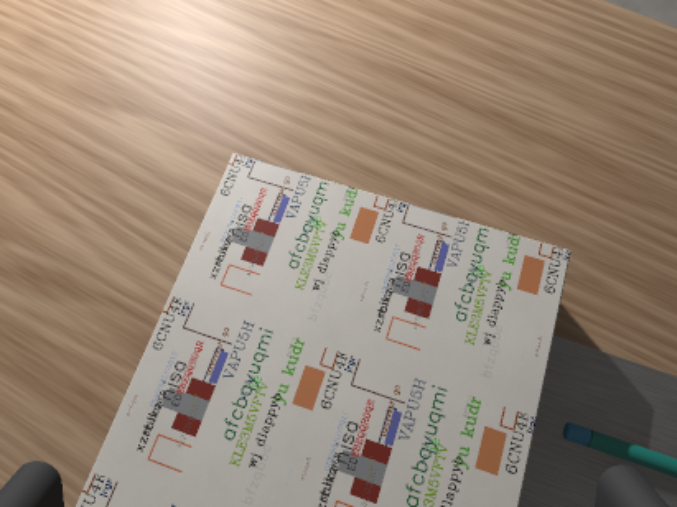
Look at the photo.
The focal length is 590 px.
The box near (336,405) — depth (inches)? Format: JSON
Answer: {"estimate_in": 12.0}
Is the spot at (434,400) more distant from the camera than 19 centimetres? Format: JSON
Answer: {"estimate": true}
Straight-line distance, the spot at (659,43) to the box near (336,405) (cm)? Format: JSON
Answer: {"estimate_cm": 36.5}
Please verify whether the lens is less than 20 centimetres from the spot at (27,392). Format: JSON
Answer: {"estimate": false}
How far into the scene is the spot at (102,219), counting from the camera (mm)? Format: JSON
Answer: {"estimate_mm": 405}
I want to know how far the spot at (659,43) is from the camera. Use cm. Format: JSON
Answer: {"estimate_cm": 44.4}
